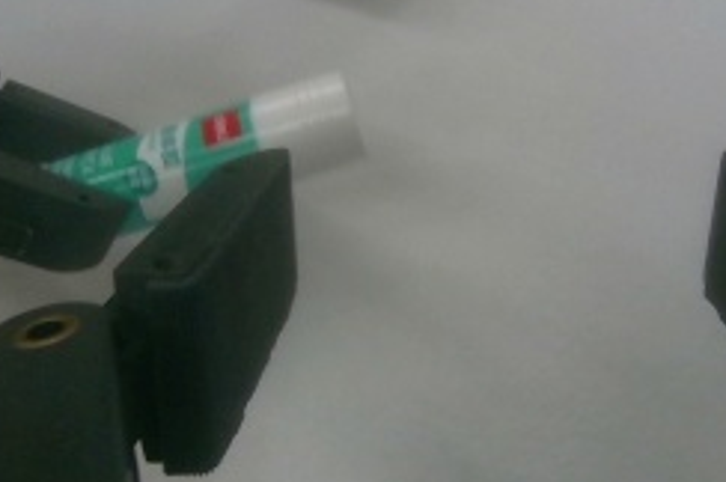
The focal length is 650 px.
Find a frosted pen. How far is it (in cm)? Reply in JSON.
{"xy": [153, 168], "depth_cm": 16.3}
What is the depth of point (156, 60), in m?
0.291
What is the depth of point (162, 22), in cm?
31.3
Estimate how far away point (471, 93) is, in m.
0.257
